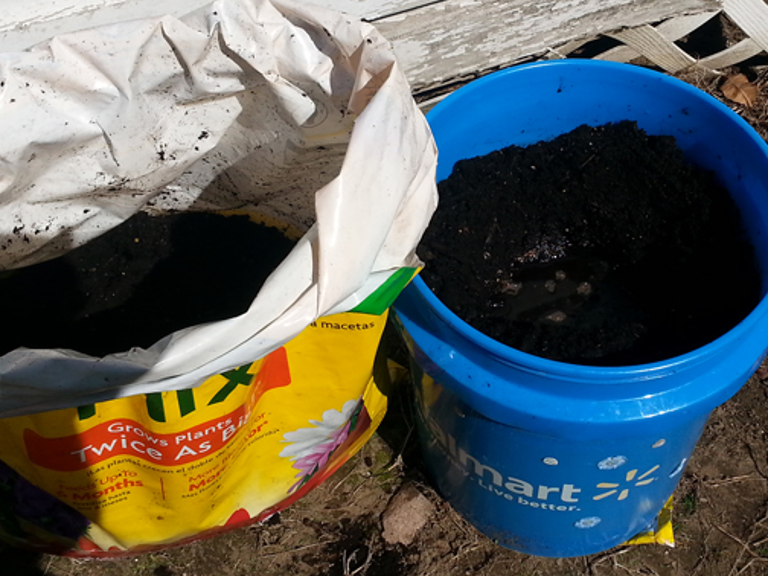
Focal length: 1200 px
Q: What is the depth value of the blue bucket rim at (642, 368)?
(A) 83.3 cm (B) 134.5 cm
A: A
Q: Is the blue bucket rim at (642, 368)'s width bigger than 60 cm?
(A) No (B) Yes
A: A
